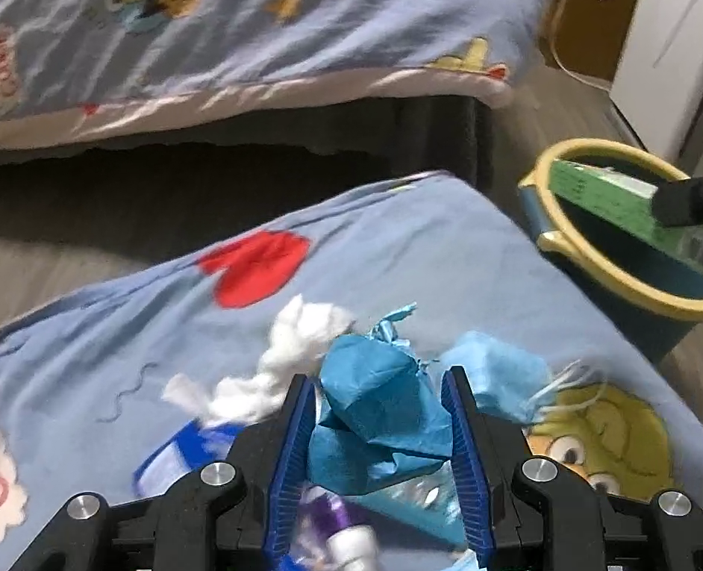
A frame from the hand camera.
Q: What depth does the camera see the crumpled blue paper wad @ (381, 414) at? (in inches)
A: From where the picture was taken, the crumpled blue paper wad @ (381, 414) is about 4.2 in away.
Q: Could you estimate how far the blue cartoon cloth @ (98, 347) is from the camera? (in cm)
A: The blue cartoon cloth @ (98, 347) has a depth from the camera of 29.9 cm.
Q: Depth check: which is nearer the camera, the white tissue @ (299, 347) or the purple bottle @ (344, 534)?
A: Depth-wise, of the white tissue @ (299, 347) and the purple bottle @ (344, 534), the nearer is the purple bottle.
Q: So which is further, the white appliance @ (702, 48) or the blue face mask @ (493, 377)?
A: Of the two, the white appliance @ (702, 48) and the blue face mask @ (493, 377), the farther is the white appliance.
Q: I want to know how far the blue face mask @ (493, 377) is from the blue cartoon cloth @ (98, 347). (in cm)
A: The distance of the blue face mask @ (493, 377) from the blue cartoon cloth @ (98, 347) is about 27.4 cm.
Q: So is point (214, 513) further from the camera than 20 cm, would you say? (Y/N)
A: N.
